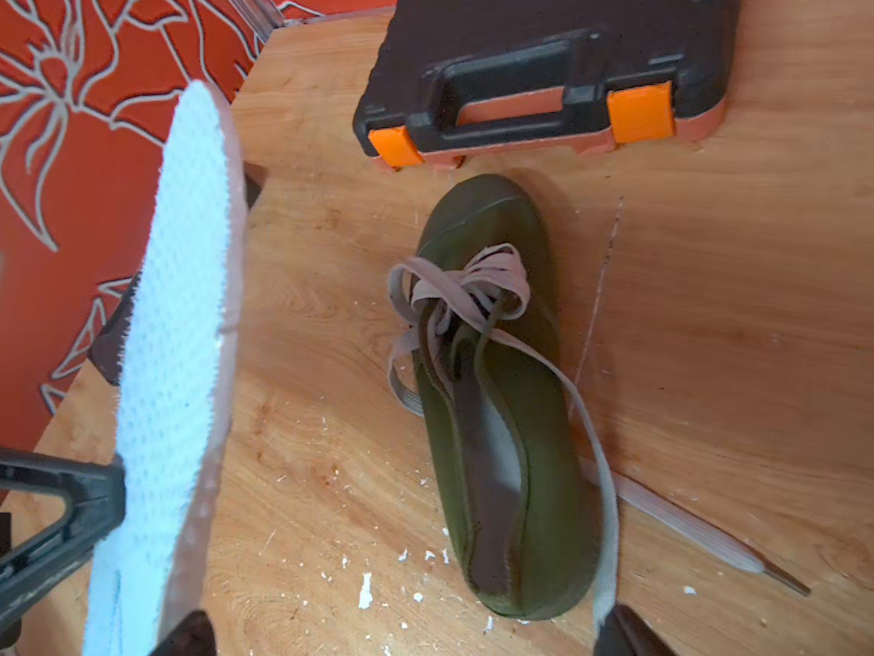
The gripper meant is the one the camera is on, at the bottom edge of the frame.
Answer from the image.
### How far forward is the green shoe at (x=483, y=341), measured from the fingertips along where the gripper points?
(1) 16.0 cm (2) 22.7 cm
(1) 16.0 cm

### how much do we shift the wrist sideways to center the fingers on the green shoe
(1) 3.4 cm to the right (2) 3.4 cm to the left
(1) 3.4 cm to the right

